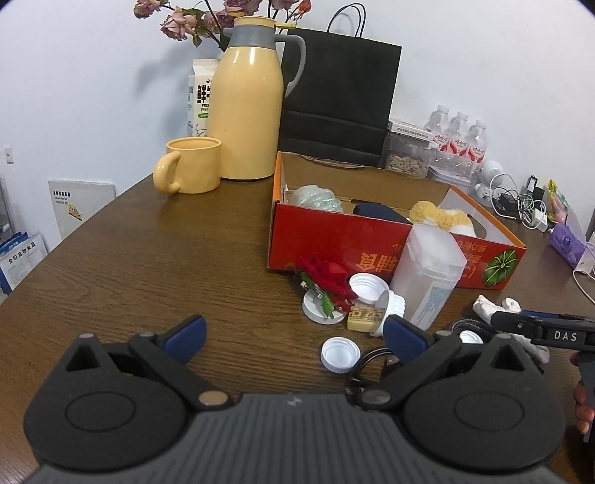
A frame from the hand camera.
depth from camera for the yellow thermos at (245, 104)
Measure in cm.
42.6
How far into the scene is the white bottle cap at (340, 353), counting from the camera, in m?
0.201
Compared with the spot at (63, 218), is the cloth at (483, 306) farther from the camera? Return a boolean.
False
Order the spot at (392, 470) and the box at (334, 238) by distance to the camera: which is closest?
spot at (392, 470)
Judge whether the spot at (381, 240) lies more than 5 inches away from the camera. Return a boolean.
True
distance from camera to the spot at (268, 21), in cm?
36.8
